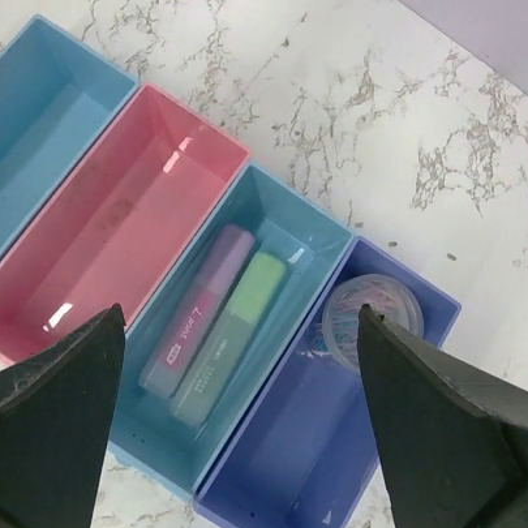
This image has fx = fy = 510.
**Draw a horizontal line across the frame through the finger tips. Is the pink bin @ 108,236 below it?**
no

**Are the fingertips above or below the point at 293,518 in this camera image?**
above

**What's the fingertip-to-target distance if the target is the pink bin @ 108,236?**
212mm

